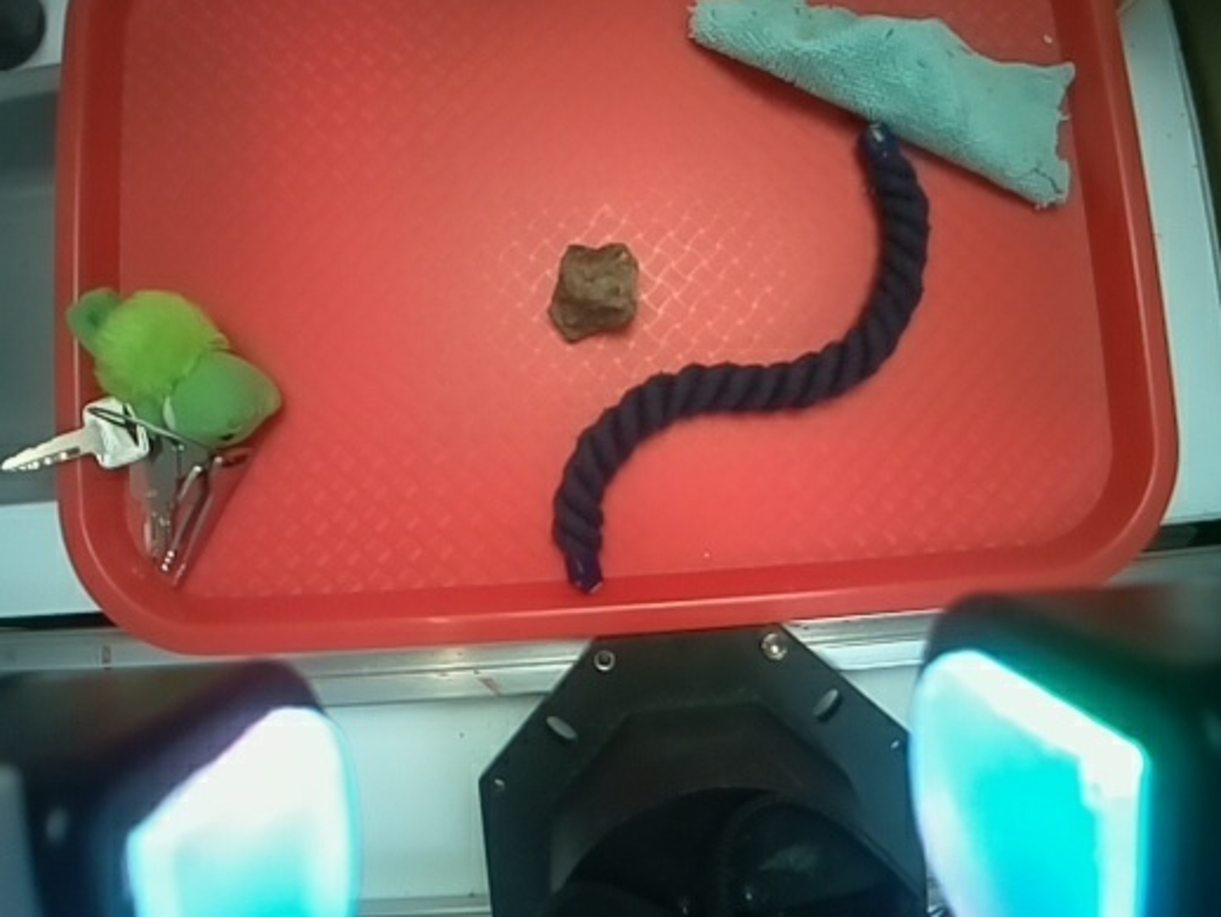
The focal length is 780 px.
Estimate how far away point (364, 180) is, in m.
0.300
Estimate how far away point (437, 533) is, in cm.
29.2
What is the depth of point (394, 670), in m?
0.292
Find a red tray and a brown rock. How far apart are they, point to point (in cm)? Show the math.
Red tray: pixel (1116, 213), depth ≈ 28.8 cm
Brown rock: pixel (597, 291), depth ≈ 28.5 cm
Offset across the image ≈ 20.1 cm
Depth offset = 28.8 − 28.5 = 0.3 cm
Distance = √(offset across the image² + depth offset²) = √(20.1² + 0.3²) = 20.1 cm
